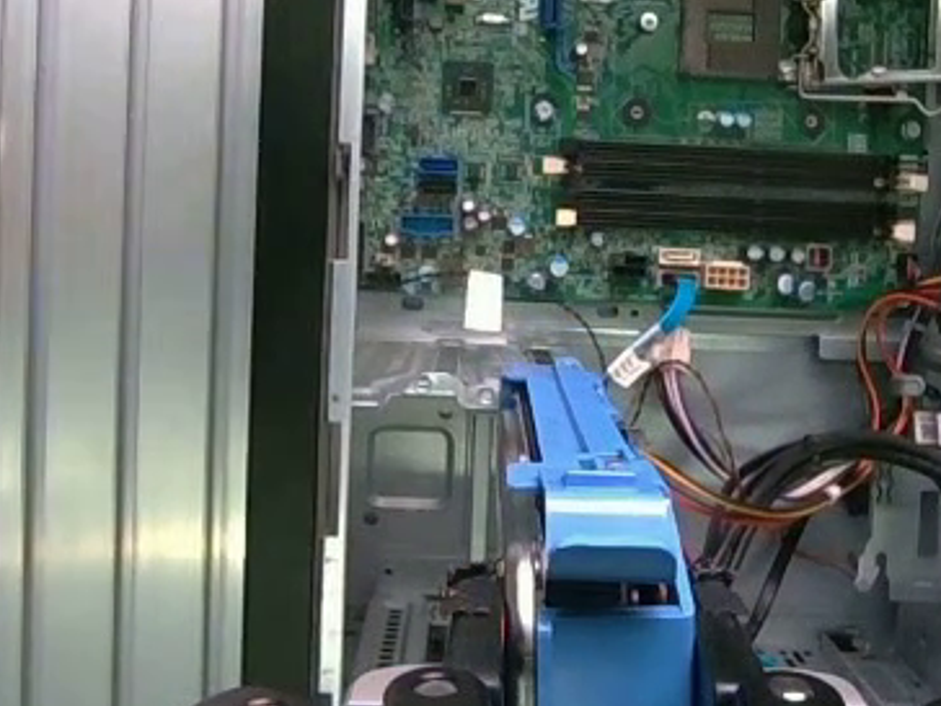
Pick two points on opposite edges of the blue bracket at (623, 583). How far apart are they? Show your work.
Actual size ≈ 2.0 cm
Opposite edges: (544, 591), (688, 577)
Size in the image = √((688 − 544)² + (591 − 577)²) = 145 px
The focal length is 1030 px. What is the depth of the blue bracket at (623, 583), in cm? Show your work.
Distance from the camera = focal length × actual size ÷ size in the image = 1030 × 2.0 ÷ 145 = 14.2 cm
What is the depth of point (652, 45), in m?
0.433
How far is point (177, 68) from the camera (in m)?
0.447
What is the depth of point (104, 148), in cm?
44.6
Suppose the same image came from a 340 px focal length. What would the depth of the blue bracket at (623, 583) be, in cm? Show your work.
Distance from the camera = focal length × actual size ÷ size in the image = 340 × 2.0 ÷ 145 = 4.7 cm
